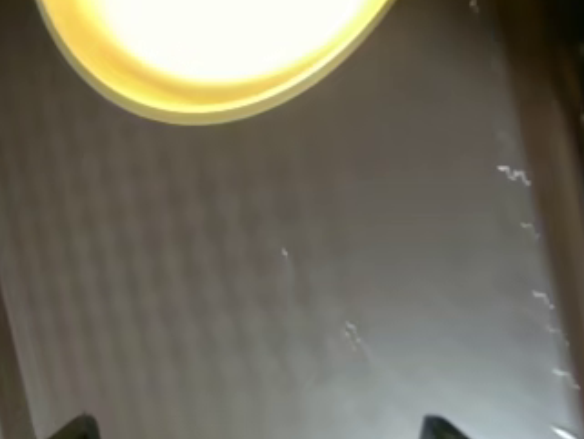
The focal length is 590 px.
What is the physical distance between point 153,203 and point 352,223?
95 mm

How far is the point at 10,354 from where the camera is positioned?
1.039 ft

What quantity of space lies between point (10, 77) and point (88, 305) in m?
0.125

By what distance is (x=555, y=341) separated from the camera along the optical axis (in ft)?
0.687

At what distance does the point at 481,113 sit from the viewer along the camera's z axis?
21.4 centimetres

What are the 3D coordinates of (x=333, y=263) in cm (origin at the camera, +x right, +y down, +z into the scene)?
(1.6, 1.8, 23.9)

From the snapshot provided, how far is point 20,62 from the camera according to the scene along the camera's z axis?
0.297 m

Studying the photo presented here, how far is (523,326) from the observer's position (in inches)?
8.40

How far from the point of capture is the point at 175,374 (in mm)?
275

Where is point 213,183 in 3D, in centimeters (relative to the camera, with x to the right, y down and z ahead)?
(-3.5, -1.6, 25.8)

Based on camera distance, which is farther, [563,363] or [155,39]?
[155,39]

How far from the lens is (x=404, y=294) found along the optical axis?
229mm

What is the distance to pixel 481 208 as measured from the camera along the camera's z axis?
21.6 centimetres

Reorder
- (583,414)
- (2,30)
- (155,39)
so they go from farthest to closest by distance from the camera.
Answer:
1. (2,30)
2. (155,39)
3. (583,414)

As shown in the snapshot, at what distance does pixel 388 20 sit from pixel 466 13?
27mm

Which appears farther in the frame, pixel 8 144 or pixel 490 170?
pixel 8 144

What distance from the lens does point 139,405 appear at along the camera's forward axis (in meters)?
0.285

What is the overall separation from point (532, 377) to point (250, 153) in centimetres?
13.8

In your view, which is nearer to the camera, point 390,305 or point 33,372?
point 390,305

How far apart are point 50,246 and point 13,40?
0.107 metres

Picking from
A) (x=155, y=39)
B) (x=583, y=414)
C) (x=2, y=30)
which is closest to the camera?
(x=583, y=414)

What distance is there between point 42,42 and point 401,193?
7.61 inches

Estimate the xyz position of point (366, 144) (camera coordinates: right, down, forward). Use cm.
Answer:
(2.8, -2.8, 23.1)
